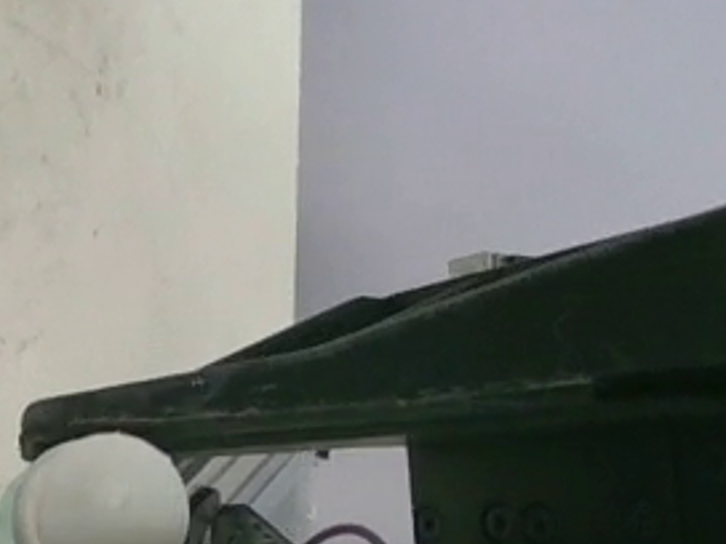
Depth-wise, of the spot at pixel (172,238) and the spot at pixel (548,321), the nearer is the spot at pixel (548,321).
Depth-wise, of the spot at pixel (129,377) and the spot at pixel (585,468), the nearer is the spot at pixel (585,468).
Depth-wise, of the spot at pixel (607,518) and the spot at pixel (196,44), the nearer is the spot at pixel (607,518).
